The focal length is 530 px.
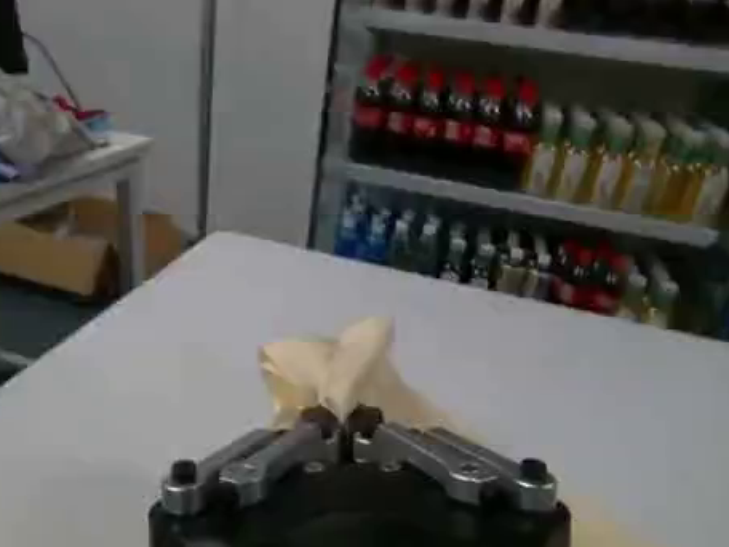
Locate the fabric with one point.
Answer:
(333,368)

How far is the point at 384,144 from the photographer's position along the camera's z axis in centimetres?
135.6

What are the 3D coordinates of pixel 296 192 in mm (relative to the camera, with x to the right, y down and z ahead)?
(-274, -318, 2079)

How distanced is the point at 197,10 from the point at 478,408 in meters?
1.939

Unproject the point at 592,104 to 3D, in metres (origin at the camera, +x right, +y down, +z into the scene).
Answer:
(0.612, -0.457, 1.507)

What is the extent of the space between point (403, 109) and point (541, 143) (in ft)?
1.084

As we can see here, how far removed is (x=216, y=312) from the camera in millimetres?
480

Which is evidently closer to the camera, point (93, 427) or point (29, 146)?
point (93, 427)

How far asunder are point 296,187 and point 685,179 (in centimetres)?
128.3

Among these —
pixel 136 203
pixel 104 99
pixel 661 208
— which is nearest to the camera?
pixel 136 203

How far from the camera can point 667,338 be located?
1.924 ft

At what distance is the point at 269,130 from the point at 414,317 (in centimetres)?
163.8

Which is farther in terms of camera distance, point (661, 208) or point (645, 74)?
point (645, 74)

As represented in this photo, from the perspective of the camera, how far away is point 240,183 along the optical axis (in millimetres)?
2101

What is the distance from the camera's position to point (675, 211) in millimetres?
1288

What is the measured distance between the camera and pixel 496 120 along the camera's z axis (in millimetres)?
1287

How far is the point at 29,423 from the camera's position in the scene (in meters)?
0.316

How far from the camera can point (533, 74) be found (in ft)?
4.906
